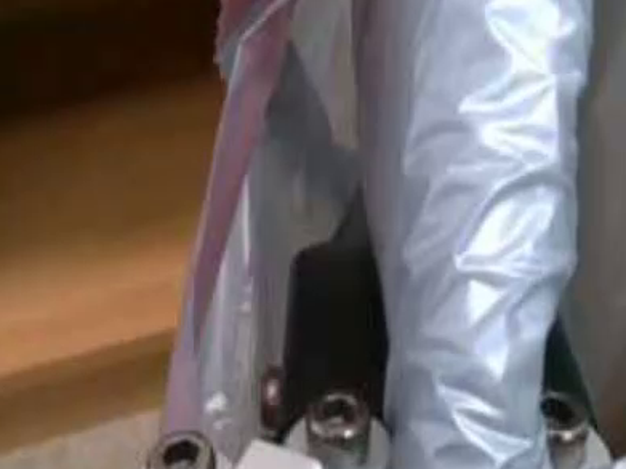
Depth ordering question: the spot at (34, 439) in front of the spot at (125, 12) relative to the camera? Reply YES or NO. YES
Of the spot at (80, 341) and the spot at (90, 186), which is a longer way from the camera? spot at (90, 186)
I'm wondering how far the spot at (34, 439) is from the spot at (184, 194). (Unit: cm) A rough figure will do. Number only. 15
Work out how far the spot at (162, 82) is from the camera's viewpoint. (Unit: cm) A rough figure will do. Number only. 60
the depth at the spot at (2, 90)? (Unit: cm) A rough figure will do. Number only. 60
